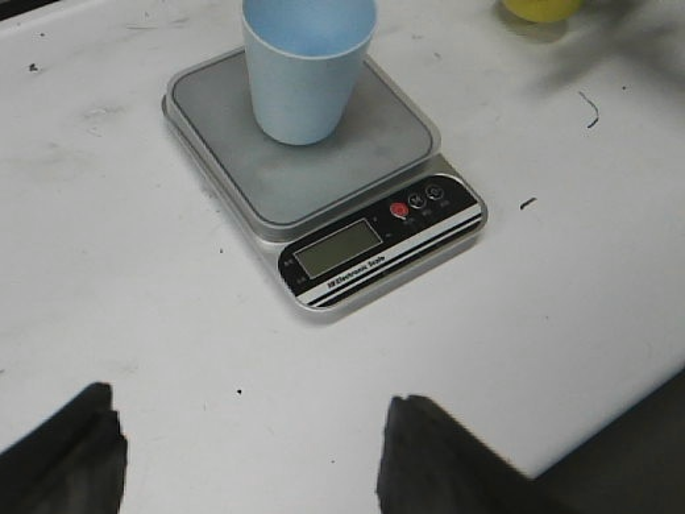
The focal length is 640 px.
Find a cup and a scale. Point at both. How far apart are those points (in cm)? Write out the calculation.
Cup: pixel (308, 102), depth ≈ 37.2 cm
Scale: pixel (349, 214), depth ≈ 41.0 cm
Gap in the image plane ≈ 6.7 cm
Depth gap = 41.0 − 37.2 = 3.8 cm
Straight-line distance = √(gap in the image plane² + depth gap²) = √(6.7² + 3.8²) = 7.7 cm
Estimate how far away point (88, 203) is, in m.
0.43
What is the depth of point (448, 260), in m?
0.42
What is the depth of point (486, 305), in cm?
40.7
